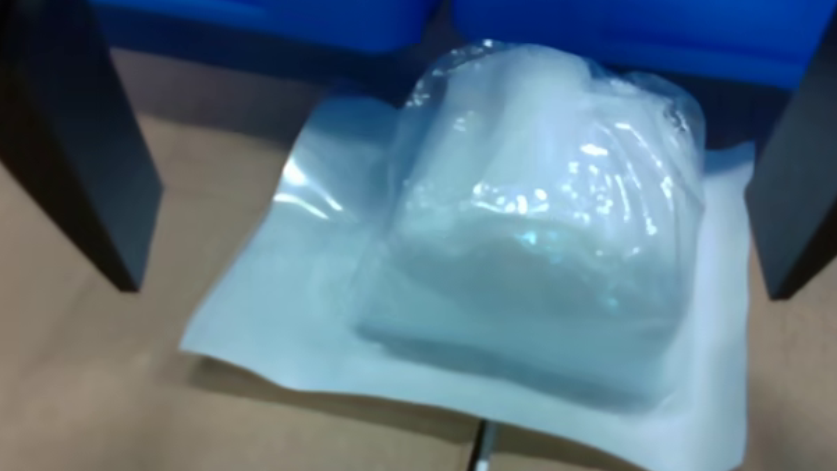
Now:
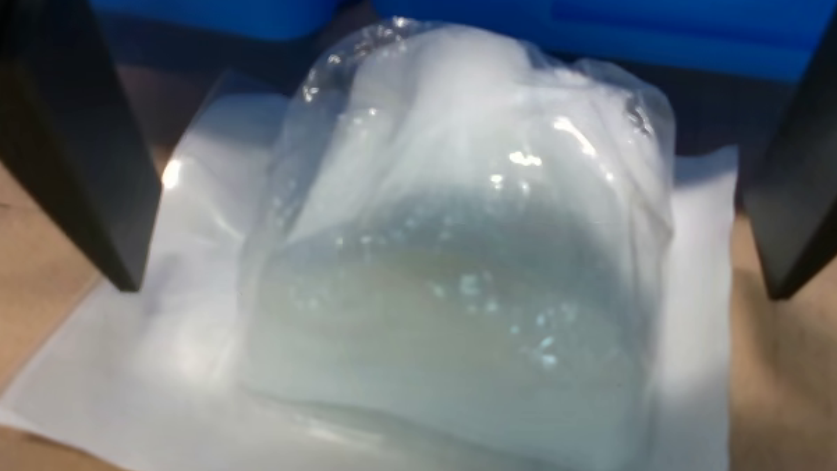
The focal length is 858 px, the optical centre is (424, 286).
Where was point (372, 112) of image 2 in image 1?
[470, 113]
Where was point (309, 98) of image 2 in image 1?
[420, 102]
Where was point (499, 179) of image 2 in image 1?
[575, 165]
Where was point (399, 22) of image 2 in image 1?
[487, 43]
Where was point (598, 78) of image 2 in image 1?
[644, 87]
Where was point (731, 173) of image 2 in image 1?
[749, 163]
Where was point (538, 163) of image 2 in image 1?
[605, 154]
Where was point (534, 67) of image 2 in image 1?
[594, 78]
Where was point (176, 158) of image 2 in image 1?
[296, 148]
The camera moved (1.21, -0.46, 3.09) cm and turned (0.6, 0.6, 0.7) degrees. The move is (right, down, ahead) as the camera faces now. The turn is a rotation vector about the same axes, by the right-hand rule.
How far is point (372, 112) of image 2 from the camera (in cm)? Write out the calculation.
Match in image 1: (470, 113)
Lens distortion: small
With the camera's turn undone = (470, 113) rotated by (-0.6, -0.6, -0.7) degrees = (459, 122)
Parallax in x = 459 - 372 = 87 px
Pixels from centre = 459 - 424 = 35 px
Depth = (focal length * move right - pixels from centre * move ahead) / parallax = (858 * 1.21 - 35 * 3.09) / 87 = (1038.18 - 108.15) / 87 = 930.03 / 87 = 10.7 cm
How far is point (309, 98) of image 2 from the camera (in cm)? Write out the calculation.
Match in image 1: (420, 102)
Lens distortion: small
With the camera's turn undone = (420, 102) rotated by (-0.6, -0.6, -0.7) degrees = (409, 111)
Parallax in x = 409 - 309 = 100 px
Pixels from centre = 409 - 424 = -15 px
Depth = (focal length * move right - pixels from centre * move ahead) / parallax = (858 * 1.21 - (-15) * 3.09) / 100 = (1038.18 - (-46.35)) / 100 = 1084.53 / 100 = 10.8 cm
